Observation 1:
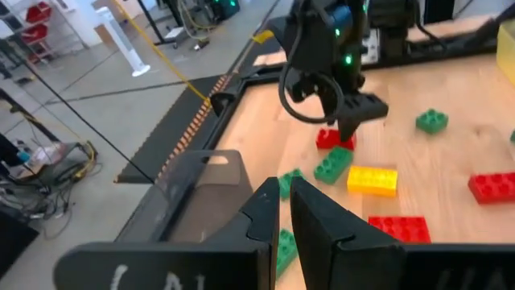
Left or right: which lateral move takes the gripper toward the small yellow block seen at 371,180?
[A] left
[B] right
[B]
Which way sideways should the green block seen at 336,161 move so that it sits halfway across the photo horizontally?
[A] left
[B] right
[A]
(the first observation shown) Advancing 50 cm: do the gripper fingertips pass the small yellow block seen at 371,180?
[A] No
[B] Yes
[B]
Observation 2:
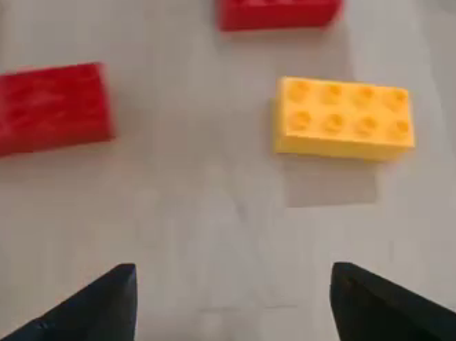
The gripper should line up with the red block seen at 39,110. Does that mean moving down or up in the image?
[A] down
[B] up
[B]
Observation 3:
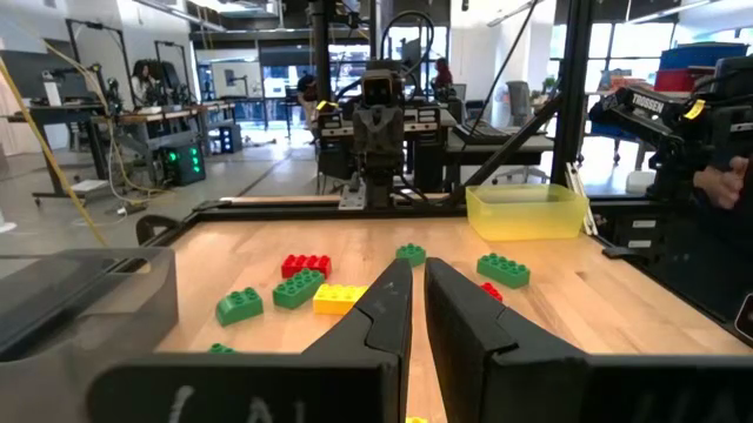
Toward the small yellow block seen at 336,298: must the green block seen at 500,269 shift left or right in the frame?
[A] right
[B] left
[B]
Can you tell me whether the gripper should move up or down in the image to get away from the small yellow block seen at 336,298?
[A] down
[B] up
[B]
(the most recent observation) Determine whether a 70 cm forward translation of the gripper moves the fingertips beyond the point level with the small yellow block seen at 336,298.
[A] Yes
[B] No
[A]
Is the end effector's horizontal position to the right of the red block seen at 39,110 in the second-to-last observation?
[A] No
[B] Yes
[B]
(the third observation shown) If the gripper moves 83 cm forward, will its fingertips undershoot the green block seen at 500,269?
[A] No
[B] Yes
[A]
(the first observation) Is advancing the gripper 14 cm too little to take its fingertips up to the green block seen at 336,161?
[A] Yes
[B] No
[A]
